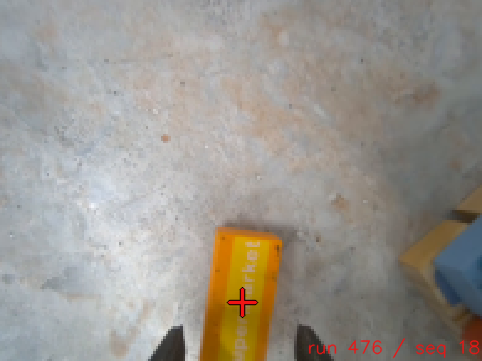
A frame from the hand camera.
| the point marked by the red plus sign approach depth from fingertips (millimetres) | 14 |
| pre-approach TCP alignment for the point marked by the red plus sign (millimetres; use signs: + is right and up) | (+3, +4) |
